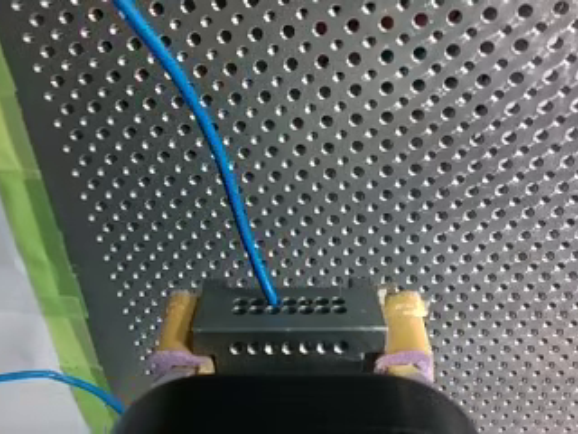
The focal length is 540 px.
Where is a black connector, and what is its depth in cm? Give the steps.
Pixel: (284, 333)
Endpoints: (192, 328), (383, 328)
Apparent span = 383 − 192 = 191 px
Real span ≈ 4.0 cm
Depth = focal length × real span / apparent span = 540 × 4.0 / 191 = 11.3 cm
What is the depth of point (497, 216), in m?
0.401
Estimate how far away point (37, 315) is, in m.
0.507
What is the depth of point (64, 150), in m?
0.403
